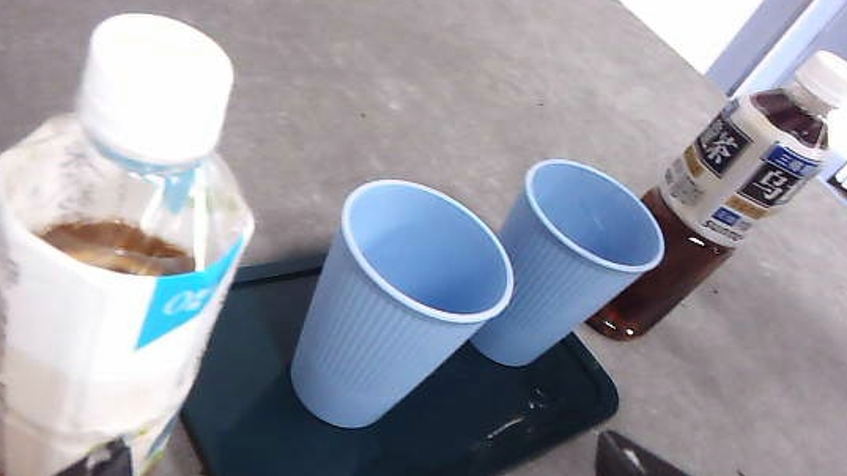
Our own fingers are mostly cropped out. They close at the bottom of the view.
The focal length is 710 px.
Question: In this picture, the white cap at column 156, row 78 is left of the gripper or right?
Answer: left

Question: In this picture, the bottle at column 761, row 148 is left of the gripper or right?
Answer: right

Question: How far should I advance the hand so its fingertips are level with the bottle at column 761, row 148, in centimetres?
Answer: 27.3 centimetres

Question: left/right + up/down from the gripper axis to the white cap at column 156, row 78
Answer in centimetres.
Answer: 4.5 centimetres left, 5.9 centimetres up

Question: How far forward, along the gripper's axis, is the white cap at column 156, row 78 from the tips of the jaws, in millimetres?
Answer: 50 millimetres

